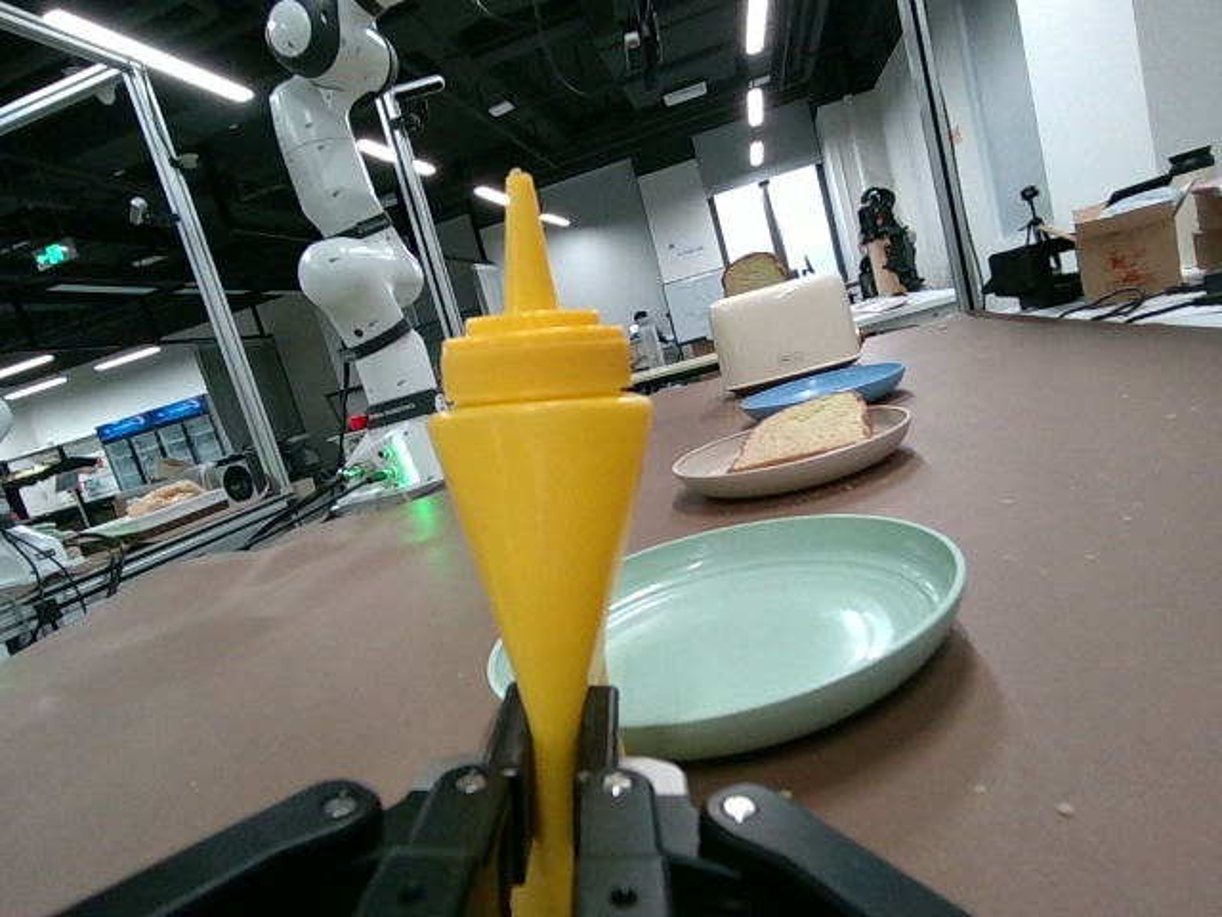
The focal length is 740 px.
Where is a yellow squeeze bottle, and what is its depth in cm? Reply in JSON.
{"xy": [541, 438], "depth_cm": 12.6}
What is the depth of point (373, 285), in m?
1.079
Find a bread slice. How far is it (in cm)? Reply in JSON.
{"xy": [833, 421], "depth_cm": 61.7}
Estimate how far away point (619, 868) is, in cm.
9.1
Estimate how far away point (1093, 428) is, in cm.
49.4
